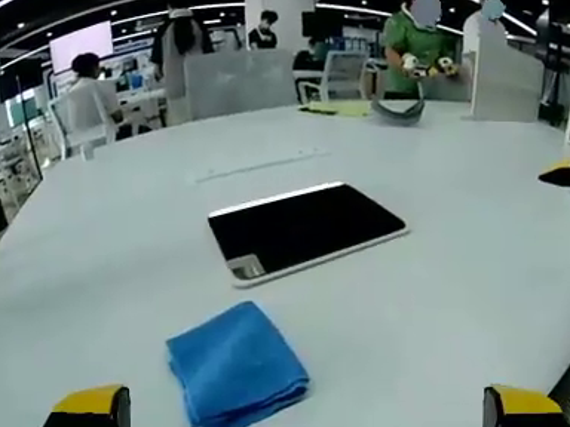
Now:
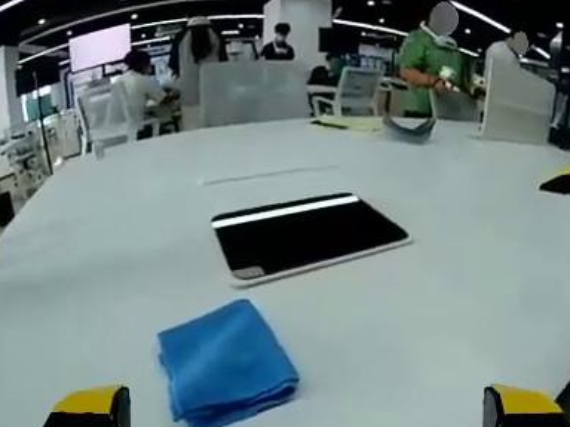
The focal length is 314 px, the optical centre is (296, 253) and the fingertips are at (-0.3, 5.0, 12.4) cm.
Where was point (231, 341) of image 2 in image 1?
[239, 345]
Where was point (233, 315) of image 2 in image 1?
[239, 317]
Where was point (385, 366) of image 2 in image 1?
[390, 362]
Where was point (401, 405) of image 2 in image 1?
[406, 400]
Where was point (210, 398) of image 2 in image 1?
[224, 404]
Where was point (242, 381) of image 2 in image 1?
[254, 385]
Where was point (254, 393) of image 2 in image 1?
[266, 396]
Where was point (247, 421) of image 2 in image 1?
[260, 423]
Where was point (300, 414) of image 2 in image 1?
[310, 414]
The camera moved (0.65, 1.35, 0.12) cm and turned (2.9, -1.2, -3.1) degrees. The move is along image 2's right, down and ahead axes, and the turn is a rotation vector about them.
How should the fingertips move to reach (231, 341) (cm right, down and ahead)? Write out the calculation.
In image 1: (239, 345)
Lens distortion: small
With the camera's turn undone = (239, 345) rotated by (-2.9, 1.2, 3.1) degrees = (240, 359)
Disparity in y = 359 - 341 = 18 px
Pixels from centre = 359 - 253 = 106 px
Depth = (focal length · move down - pixels from centre · move ahead) / disparity = (314 · 1.35 - 106 · 0.12) / 18 = (423.9 - 12.72) / 18 = 411.18 / 18 = 22.8 cm
Right of the camera ≈ -5.0 cm
Down from the camera ≈ 6.7 cm
From the fingertips = (right, down, depth) - fingertips = (-5.0, 6.7, 22.8) - (-0.3, 5.0, 12.4) = (-4.7, 1.7, 10.4) cm
Would closing now pinch that exact spot? no
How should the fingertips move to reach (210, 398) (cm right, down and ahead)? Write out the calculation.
In image 1: (224, 404)
Lens distortion: significant, but it mostly cancels in the depth
With the camera's turn undone = (224, 404) rotated by (-2.9, 1.2, 3.1) degrees = (220, 419)
Disparity in y = 419 - 398 = 21 px
Pixels from centre = 419 - 253 = 166 px
Depth = (focal length · move down - pixels from centre · move ahead) / disparity = (314 · 1.35 - 166 · 0.12) / 21 = (423.9 - 19.92) / 21 = 403.98 / 21 = 19.2 cm
Right of the camera ≈ -5.9 cm
Down from the camera ≈ 9.8 cm
From the fingertips = (right, down, depth) - fingertips = (-5.9, 9.8, 19.2) - (-0.3, 5.0, 12.4) = (-5.6, 4.8, 6.8) cm
Would closing now pinch that exact spot? no
